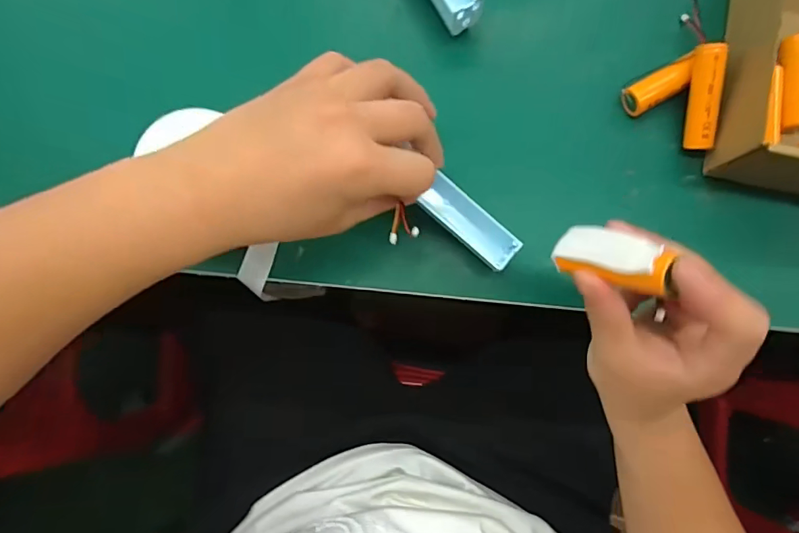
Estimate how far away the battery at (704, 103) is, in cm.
35.2
